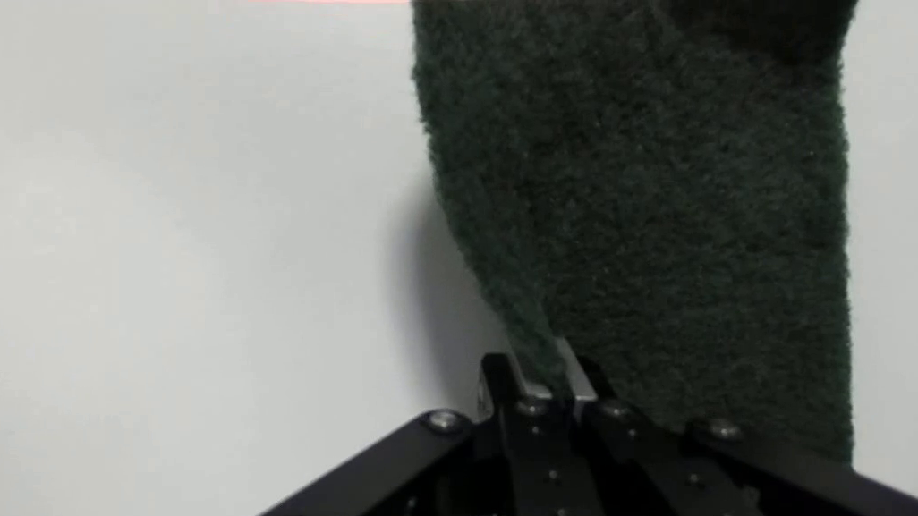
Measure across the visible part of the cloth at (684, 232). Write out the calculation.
Real size ≈ 9.9 cm
Endpoints: (452, 232), (846, 232)
Apparent size = 846 - 452 = 394 px
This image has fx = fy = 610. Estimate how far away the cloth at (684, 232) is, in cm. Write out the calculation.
Depth = focal length * real size / apparent size = 610 * 9.9 / 394 = 15.3 cm
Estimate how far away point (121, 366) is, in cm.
17.1
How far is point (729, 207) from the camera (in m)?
0.152
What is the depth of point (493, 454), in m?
0.122
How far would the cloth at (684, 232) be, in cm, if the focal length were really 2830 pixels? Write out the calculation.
Depth = focal length * real size / apparent size = 2830 * 9.9 / 394 = 71.1 cm
